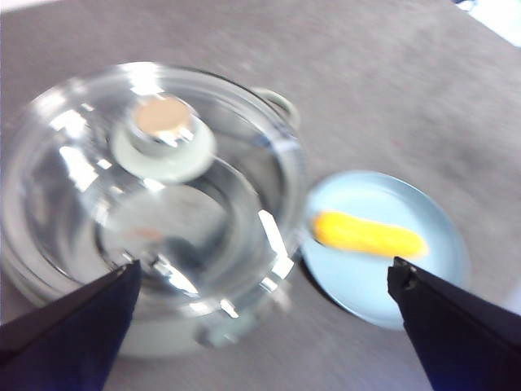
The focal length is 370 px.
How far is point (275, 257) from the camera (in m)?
0.283
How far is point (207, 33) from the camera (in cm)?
61.7
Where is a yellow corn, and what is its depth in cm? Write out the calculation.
Location: (337, 230)
Edges: (312, 223), (427, 252)
Apparent span = sqrt((427 - 312)^2 + (252 - 223)^2) = 119 px
True span ≈ 14.6 cm
Depth = focal length * true span / apparent span = 370 * 14.6 / 119 = 45.4 cm
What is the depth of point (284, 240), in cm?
29.5
